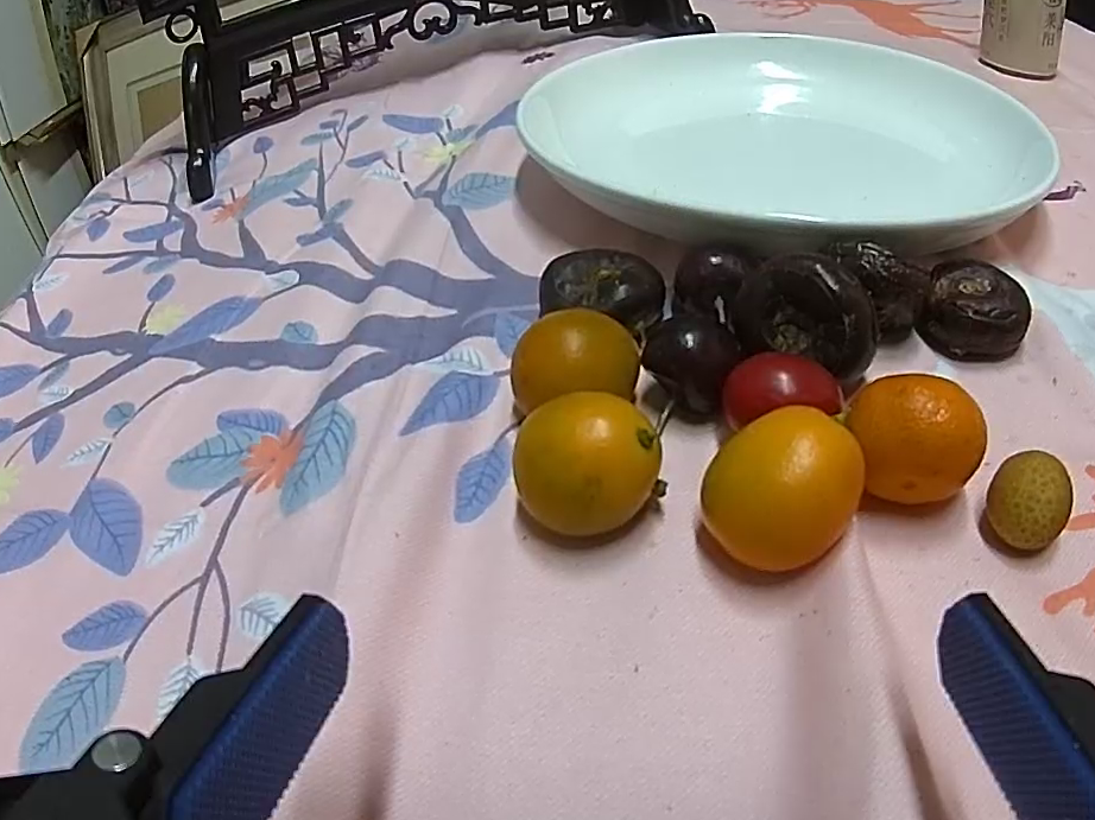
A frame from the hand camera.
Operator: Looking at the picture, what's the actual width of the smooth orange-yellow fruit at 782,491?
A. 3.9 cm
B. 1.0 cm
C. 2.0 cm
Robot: A
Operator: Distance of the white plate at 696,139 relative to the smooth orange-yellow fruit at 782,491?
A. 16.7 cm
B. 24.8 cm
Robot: B
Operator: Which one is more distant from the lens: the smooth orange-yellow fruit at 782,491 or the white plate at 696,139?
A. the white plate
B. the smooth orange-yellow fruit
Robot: A
